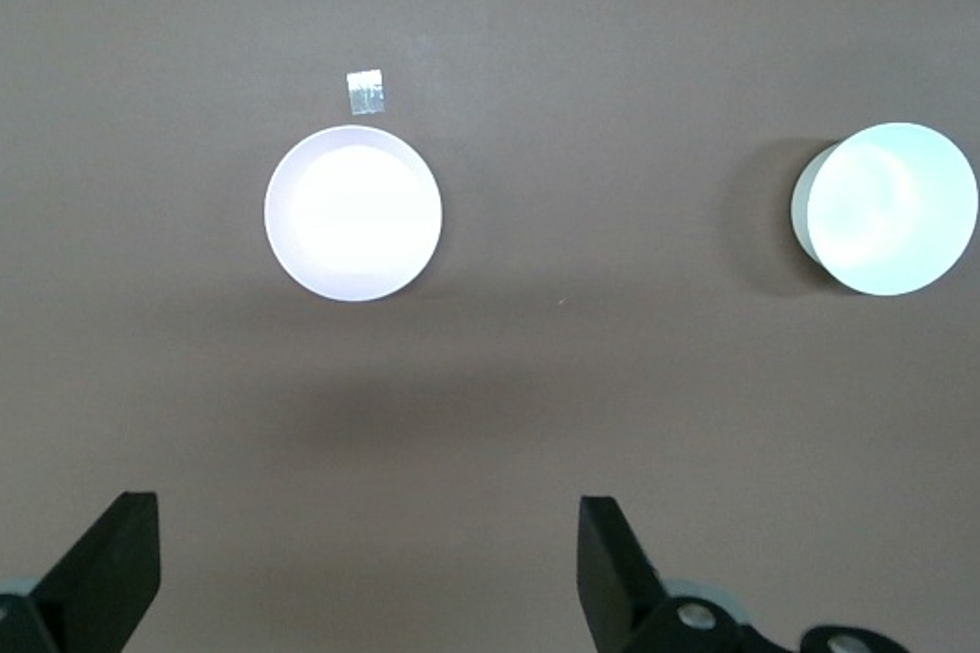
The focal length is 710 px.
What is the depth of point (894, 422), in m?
0.551
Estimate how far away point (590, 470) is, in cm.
55.5
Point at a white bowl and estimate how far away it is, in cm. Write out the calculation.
Pixel: (887, 208)
Endpoints: (824, 270), (952, 143)
Apparent size = √((952 - 824)² + (270 - 143)²) = 180 px
Physical size ≈ 12.0 cm
Depth = focal length × physical size / apparent size = 710 × 12.0 / 180 = 47.3 cm
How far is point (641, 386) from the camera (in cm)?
54.6
